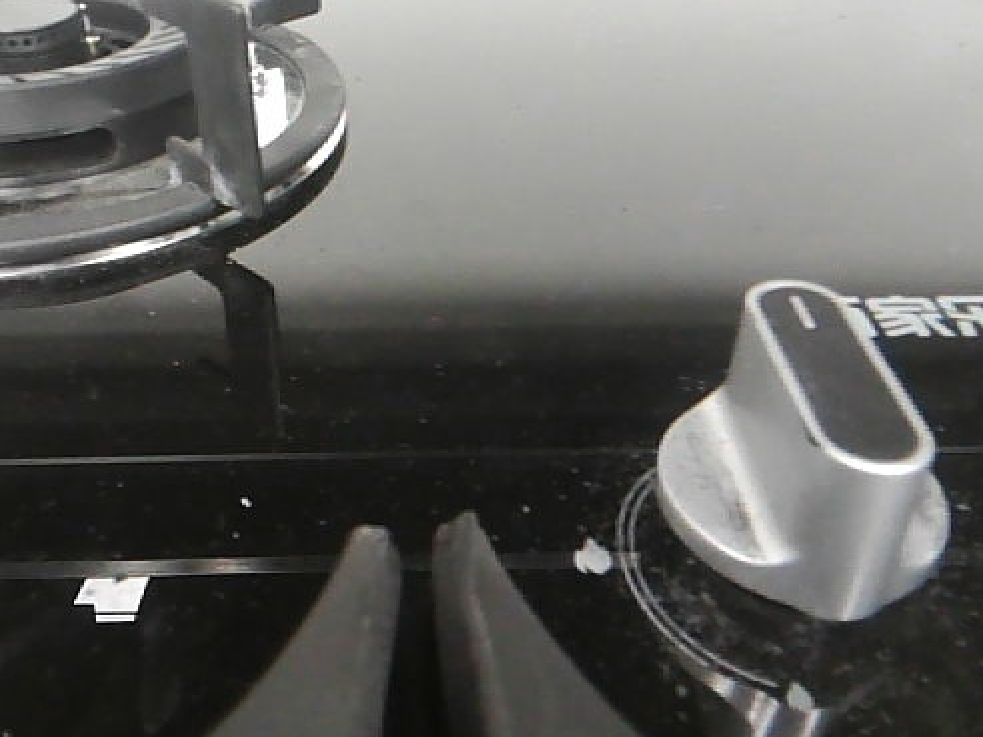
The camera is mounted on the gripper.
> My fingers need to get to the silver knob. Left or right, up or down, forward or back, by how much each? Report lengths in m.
0.052 metres to the right, 0.004 metres up and 0.019 metres forward to get there.
